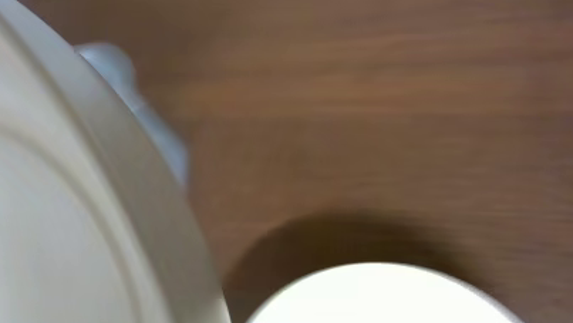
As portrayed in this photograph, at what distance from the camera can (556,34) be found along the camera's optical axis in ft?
1.175

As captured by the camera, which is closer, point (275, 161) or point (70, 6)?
point (275, 161)

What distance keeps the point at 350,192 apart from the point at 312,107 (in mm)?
75

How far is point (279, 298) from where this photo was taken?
30.0 cm

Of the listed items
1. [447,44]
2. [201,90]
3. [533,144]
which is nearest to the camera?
[533,144]

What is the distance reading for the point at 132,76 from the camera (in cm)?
41.7

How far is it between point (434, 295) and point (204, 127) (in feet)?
0.714

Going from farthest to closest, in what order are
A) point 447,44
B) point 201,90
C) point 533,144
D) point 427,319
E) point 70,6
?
point 70,6 > point 201,90 > point 447,44 > point 533,144 > point 427,319

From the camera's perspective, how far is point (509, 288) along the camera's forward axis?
1.060 ft

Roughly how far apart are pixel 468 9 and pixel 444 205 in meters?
0.150

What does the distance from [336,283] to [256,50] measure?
207 millimetres

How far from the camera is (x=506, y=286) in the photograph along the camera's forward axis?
0.324m

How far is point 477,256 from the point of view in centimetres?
33.1

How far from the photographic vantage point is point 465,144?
351mm

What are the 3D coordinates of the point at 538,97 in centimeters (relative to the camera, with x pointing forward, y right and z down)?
(35.0, 17.1, -4.3)

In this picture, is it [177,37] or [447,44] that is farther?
[177,37]

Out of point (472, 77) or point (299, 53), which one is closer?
point (472, 77)

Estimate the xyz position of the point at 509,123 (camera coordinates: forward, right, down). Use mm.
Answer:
(349, 153, -26)

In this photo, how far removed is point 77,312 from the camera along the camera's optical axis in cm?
11.8

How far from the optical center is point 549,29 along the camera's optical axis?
1.180 ft

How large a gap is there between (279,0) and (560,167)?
24.6cm

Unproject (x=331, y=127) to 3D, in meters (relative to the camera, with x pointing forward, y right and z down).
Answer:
(0.371, 0.034, -0.026)

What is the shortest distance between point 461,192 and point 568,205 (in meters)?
0.064
